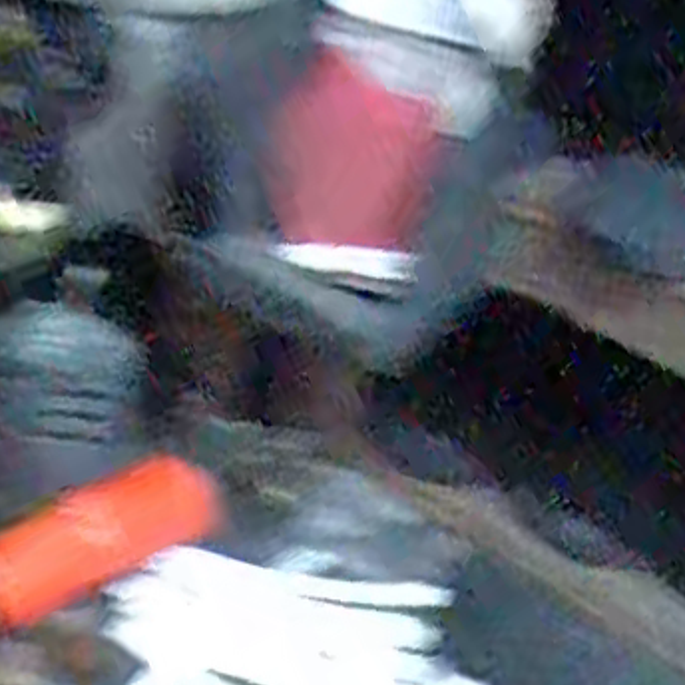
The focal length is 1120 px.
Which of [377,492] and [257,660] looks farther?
[377,492]

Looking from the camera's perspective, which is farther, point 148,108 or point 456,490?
point 456,490

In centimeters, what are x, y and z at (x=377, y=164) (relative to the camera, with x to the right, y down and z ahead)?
(1.9, -9.6, 61.5)

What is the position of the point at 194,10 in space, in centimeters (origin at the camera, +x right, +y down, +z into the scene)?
(-6.1, -13.7, 47.9)

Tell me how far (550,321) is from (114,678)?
28.4 cm

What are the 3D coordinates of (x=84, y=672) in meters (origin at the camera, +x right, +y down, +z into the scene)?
(-0.124, 0.159, 0.543)

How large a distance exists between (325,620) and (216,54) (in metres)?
0.281

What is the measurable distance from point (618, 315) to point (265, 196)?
0.202 meters

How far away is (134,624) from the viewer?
0.559 meters

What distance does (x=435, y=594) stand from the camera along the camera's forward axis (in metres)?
0.614

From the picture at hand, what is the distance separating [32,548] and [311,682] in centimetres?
17.3

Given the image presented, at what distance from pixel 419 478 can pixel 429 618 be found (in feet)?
0.285

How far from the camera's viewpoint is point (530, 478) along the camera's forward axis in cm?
62.3

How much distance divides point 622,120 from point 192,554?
311 mm

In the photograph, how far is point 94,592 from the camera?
1.864ft

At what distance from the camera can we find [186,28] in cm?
48.8

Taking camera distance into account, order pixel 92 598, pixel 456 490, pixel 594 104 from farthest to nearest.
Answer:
pixel 456 490
pixel 92 598
pixel 594 104

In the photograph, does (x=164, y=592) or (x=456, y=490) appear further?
(x=456, y=490)

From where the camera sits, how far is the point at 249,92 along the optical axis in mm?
554

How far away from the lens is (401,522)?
64.5cm

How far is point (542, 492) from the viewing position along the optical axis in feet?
2.040

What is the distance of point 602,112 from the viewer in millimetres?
516

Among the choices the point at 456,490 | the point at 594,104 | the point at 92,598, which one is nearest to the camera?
the point at 594,104
